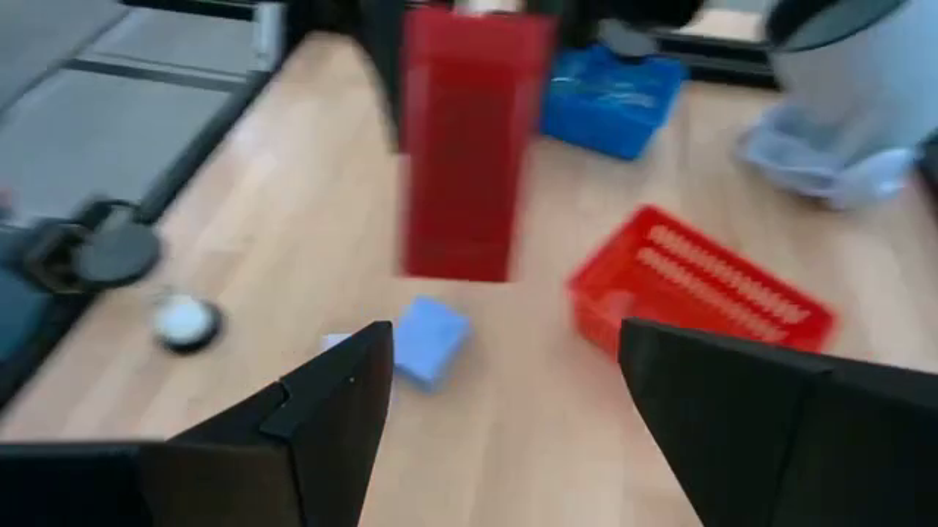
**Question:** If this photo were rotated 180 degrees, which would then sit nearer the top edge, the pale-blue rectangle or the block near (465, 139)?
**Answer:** The pale-blue rectangle

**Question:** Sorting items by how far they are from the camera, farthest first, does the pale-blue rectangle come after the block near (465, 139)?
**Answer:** No

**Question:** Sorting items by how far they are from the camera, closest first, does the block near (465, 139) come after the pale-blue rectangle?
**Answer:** No

